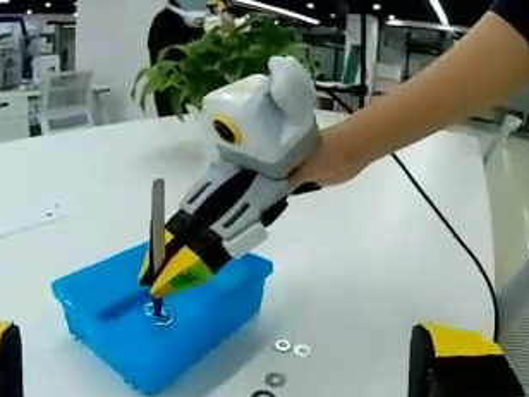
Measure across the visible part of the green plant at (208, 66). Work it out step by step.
Actual size ≈ 38.6 cm
Edge pixels: (134, 92), (297, 37)
Size in the image = √((297 - 134)² + (92 - 37)²) = 172 px
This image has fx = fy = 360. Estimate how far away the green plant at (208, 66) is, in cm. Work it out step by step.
Distance from the camera = focal length · actual size / size in the image = 360 · 38.6 / 172 = 80.8 cm
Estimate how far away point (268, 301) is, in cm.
35.0
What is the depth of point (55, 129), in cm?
275.8
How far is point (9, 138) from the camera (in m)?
2.389
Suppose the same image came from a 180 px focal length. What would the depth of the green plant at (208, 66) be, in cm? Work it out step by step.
Distance from the camera = focal length · actual size / size in the image = 180 · 38.6 / 172 = 40.4 cm
